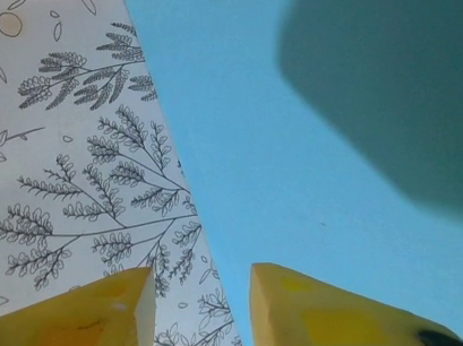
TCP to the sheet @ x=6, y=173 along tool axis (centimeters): 6.9
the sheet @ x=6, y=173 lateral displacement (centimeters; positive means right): -7.2
